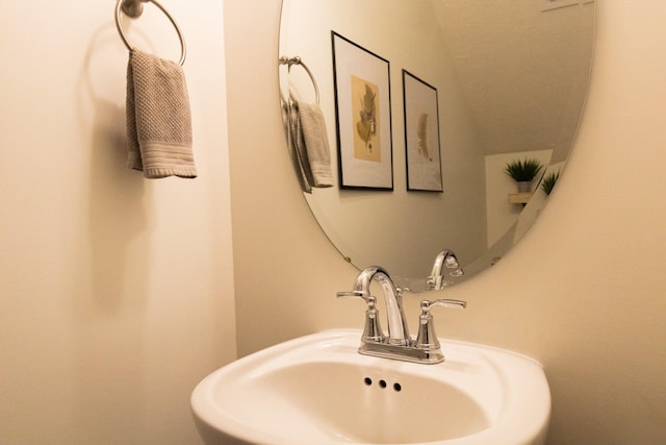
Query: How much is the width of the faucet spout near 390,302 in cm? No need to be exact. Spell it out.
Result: Three centimetres.
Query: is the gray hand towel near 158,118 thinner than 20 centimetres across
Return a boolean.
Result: True
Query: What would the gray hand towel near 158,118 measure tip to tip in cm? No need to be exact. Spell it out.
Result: Twenty-three centimetres.
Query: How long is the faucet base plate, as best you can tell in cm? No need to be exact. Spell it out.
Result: Fifteen centimetres.
